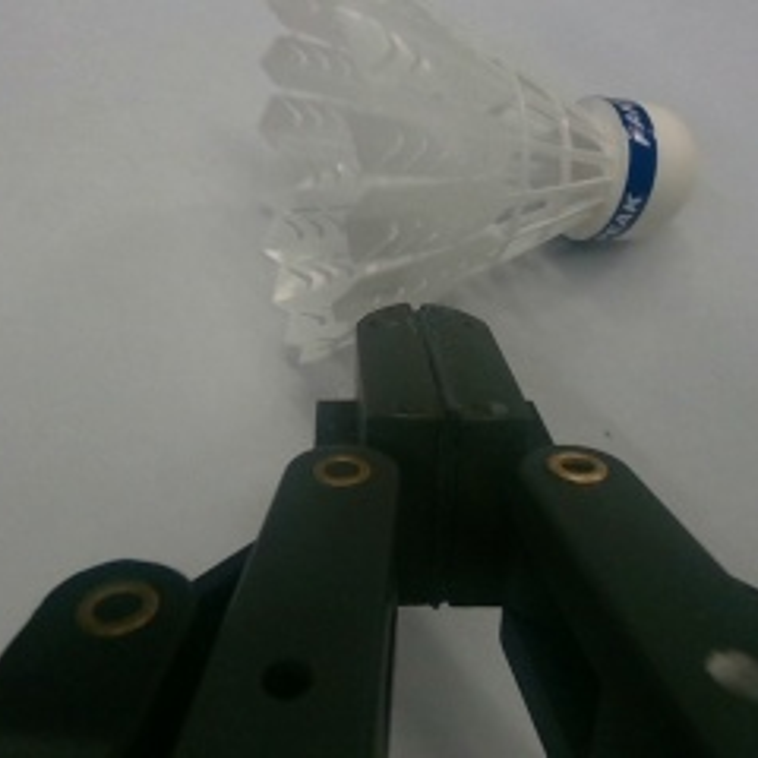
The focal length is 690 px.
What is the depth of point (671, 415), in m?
0.123
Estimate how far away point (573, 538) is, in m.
0.064
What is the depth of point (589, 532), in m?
0.064
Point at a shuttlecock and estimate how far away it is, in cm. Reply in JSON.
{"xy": [456, 165], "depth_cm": 10.9}
